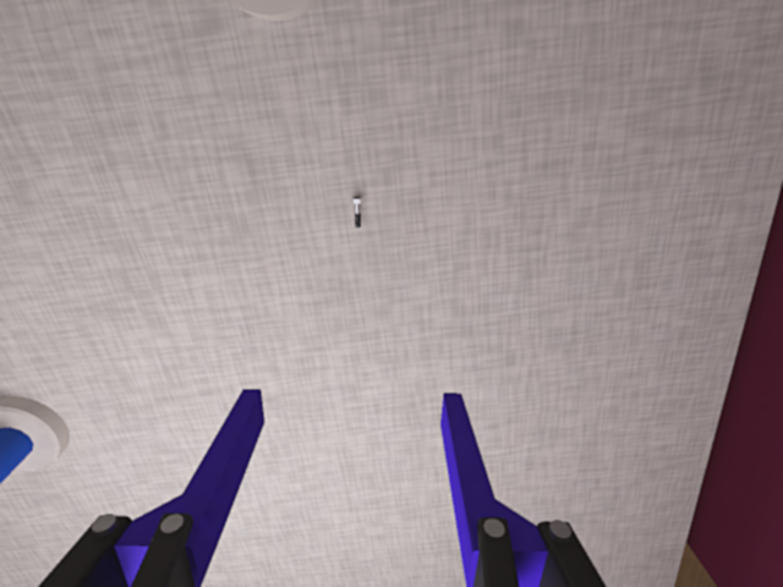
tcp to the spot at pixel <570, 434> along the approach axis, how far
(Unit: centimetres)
around 27.2 cm
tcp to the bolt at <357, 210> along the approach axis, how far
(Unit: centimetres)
around 25.7 cm
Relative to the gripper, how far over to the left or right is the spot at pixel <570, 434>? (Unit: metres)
0.226 m to the right
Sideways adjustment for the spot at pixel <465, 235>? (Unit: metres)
0.084 m to the right
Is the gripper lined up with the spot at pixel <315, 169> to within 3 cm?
no
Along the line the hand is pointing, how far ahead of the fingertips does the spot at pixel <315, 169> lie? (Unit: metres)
around 0.264 m
